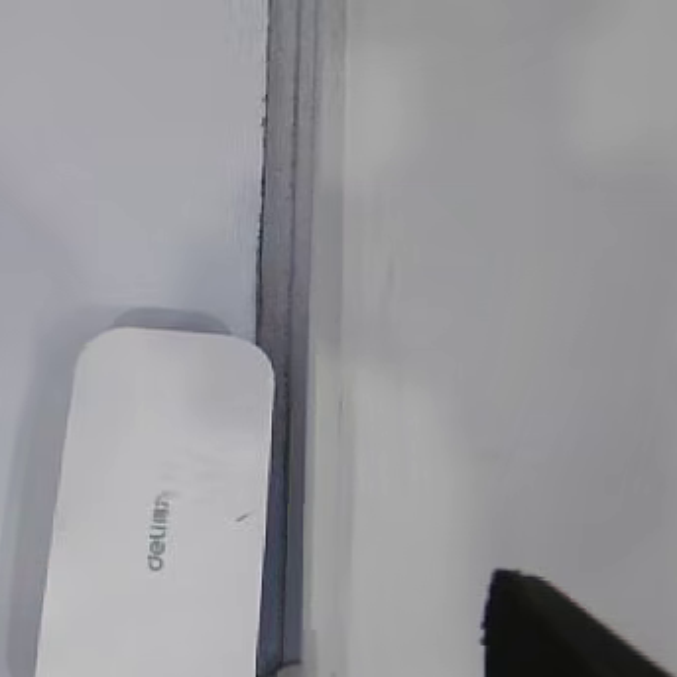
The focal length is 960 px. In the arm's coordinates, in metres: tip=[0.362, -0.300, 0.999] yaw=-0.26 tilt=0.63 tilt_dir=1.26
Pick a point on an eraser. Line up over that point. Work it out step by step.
Eraser: at (152, 552)
Spot straight below the gripper: (186, 638)
Offset right in the image: about -0.010 m
Offset up in the image: about 0.024 m
Image right, in the arm's axes = (cos(yaw), sin(yaw)) = (cos(-0.26), sin(-0.26)) = (0.966, -0.257)
Image up, in the arm's axes = (-sin(yaw), cos(yaw)) = (0.257, 0.966)
Move = offset right * image right + offset up * image up = -0.010 * (0.966, -0.257) + 0.024 * (0.257, 0.966) = (-0.003, 0.026) m
New position = tip + move = (0.362, -0.300) + (-0.003, 0.026) = (0.359, -0.274) m
Length of the move = sqrt((-0.003)^2 + 0.026^2) = 0.026 m
Already lined up (within 0.02 m)? 0.026 >= 0.02, so no
